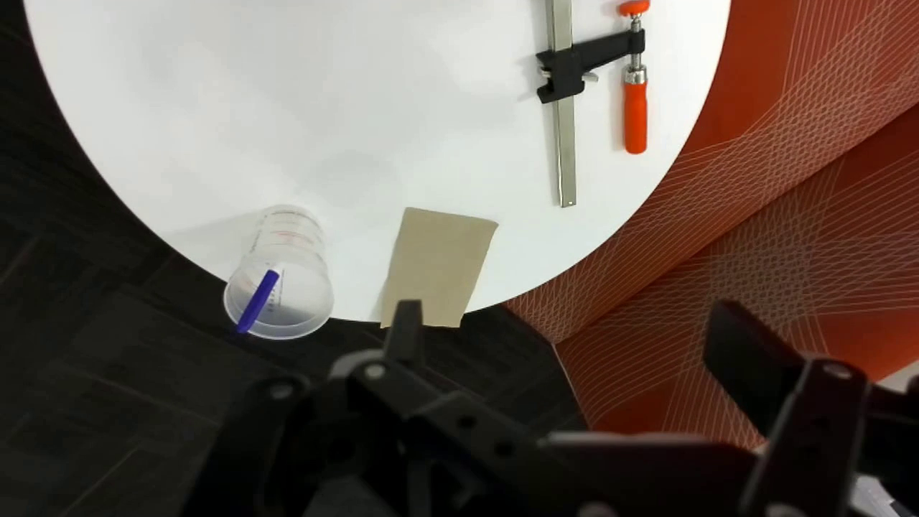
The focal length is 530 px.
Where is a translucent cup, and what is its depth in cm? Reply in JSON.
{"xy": [288, 246], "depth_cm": 46.4}
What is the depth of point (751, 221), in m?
1.076
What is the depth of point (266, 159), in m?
0.501
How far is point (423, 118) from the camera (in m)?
0.510
